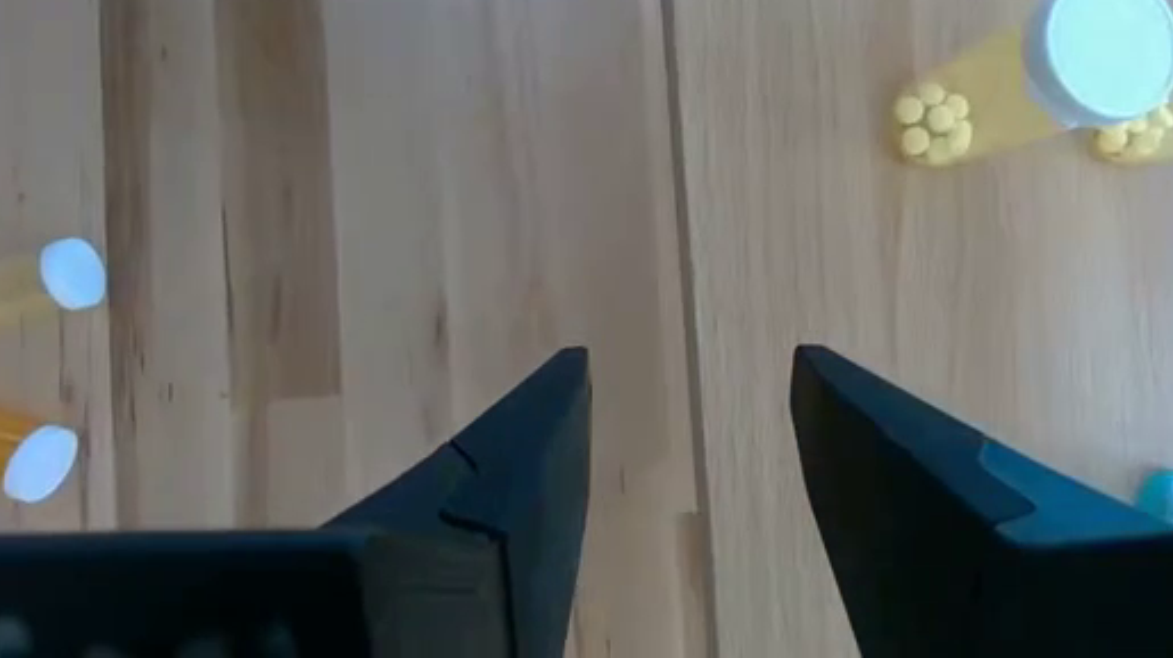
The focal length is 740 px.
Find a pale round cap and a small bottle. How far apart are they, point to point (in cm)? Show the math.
Pale round cap: pixel (39, 465), depth ~ 26.5 cm
Small bottle: pixel (1083, 69), depth ~ 12.5 cm
Difference in the image plane ~ 31.2 cm
Depth difference = 26.5 - 12.5 = 14.0 cm
Total distance = sqrt(difference in the image plane**2 + depth difference**2) = sqrt(31.2**2 + 14.0**2) = 34.2 cm
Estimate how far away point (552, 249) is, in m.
0.312
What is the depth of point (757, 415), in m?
0.175
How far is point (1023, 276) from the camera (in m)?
0.185
